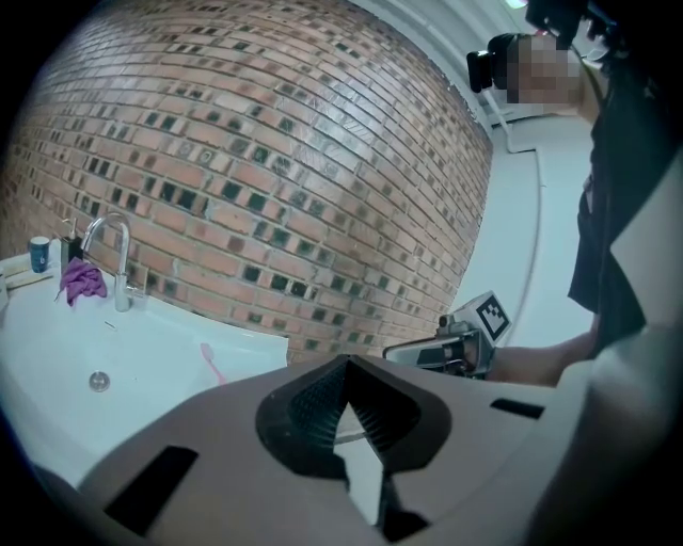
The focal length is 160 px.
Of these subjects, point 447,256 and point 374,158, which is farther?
point 447,256

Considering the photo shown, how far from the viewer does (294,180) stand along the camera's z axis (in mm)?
394

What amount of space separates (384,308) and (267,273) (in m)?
0.46

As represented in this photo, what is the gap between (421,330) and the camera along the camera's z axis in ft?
2.60

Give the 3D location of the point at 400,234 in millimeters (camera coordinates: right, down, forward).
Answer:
(212, -157, 581)

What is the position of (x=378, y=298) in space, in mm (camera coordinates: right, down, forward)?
(130, 87, 609)

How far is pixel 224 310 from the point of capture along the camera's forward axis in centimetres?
39.7

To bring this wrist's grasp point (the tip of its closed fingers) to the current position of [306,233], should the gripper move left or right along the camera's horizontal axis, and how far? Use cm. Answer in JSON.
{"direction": "left", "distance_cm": 11.6}

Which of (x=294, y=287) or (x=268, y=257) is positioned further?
(x=294, y=287)

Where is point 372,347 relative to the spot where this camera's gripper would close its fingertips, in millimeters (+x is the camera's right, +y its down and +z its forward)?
(116, 262, 559)

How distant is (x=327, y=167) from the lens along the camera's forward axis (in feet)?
1.38

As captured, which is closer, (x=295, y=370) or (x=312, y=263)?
(x=295, y=370)

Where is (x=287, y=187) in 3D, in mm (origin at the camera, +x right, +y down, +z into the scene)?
(-155, -240, 392)

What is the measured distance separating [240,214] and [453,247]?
920 mm

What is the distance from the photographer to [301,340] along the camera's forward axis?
52.1 cm

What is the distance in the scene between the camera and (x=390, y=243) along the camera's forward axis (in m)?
0.57

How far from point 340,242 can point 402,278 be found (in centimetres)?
31.2

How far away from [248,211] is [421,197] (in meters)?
0.62

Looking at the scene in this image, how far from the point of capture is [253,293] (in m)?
0.42

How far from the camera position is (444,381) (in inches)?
2.44

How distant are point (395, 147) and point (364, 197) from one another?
0.25 m

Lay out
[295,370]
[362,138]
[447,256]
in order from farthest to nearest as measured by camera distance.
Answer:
1. [447,256]
2. [362,138]
3. [295,370]

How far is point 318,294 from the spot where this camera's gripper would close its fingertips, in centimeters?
40.6

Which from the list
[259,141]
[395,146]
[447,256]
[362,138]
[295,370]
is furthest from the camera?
[447,256]

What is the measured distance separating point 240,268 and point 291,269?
0.14 m

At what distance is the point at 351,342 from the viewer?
61.3cm

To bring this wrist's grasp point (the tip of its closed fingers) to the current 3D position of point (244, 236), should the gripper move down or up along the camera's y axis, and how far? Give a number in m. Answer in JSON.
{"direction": "up", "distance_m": 0.157}
